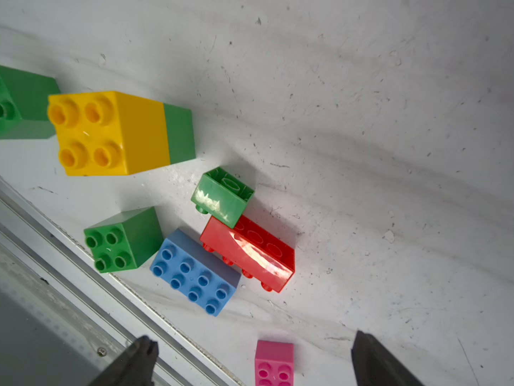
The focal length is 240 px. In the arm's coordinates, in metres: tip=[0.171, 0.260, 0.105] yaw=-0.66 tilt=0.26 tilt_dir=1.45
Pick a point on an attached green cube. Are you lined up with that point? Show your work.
Attached green cube: at (221, 196)
Going straight down, the gripper lands at: (268, 275)
Gap right in the picture ≈ -0.029 m
Gap up in the picture ≈ 0.047 m
Picture right, in the arm's axes = (cos(yaw), sin(yaw)) = (cos(-0.66), sin(-0.66)) = (0.790, -0.613)
Picture up, in the arm's axes = (-sin(yaw), cos(yaw)) = (0.613, 0.790)
Move = gap right * picture right + gap up * picture up = -0.029 * (0.790, -0.613) + 0.047 * (0.613, 0.790) = (0.006, 0.055) m
Goal = tip + move = (0.171, 0.260) + (0.006, 0.055) = (0.177, 0.315) m
Length of the move = sqrt(0.006^2 + 0.055^2) = 0.055 m
Lined up (within 0.02 m)? 0.055 >= 0.02, so no
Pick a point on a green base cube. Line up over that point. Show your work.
Green base cube: at (178, 116)
Going straight down, the gripper lands at: (268, 275)
Gap right in the picture ≈ -0.057 m
Gap up in the picture ≈ 0.091 m
Picture right, in the arm's axes = (cos(yaw), sin(yaw)) = (cos(-0.66), sin(-0.66)) = (0.790, -0.613)
Picture up, in the arm's axes = (-sin(yaw), cos(yaw)) = (0.613, 0.790)
Move = gap right * picture right + gap up * picture up = -0.057 * (0.790, -0.613) + 0.091 * (0.613, 0.790) = (0.011, 0.107) m
Goal = tip + move = (0.171, 0.260) + (0.011, 0.107) = (0.182, 0.367) m
Length of the move = sqrt(0.011^2 + 0.107^2) = 0.108 m
Already lined up (within 0.02 m)? 0.108 >= 0.02, so no
